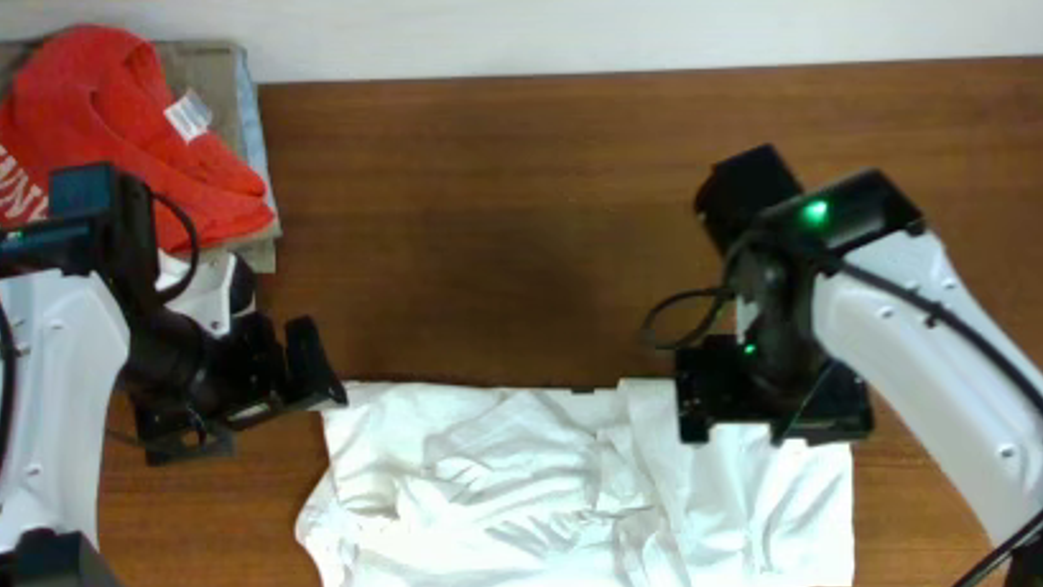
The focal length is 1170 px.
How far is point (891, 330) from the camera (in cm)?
55.4
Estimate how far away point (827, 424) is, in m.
0.758
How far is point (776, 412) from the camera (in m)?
0.751
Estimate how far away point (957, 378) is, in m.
0.529
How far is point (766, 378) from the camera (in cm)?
72.4
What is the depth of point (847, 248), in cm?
58.2
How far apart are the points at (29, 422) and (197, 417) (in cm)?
24.0
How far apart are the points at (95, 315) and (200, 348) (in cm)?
14.5
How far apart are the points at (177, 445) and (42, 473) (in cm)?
31.4
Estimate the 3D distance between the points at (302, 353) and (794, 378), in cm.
32.3
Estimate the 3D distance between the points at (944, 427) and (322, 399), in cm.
41.4
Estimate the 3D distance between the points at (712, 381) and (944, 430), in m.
0.238
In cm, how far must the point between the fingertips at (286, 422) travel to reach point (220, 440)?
5.0
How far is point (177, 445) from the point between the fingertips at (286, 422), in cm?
8.2
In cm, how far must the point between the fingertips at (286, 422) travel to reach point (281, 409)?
9.7
